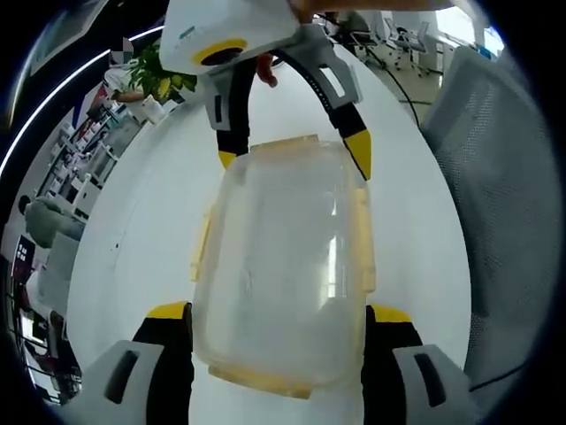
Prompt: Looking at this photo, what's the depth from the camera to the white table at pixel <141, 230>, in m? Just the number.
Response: 0.287

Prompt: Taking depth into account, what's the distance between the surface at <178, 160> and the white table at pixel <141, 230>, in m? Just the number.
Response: 0.170

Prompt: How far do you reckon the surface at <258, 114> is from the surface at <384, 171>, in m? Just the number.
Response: 0.268

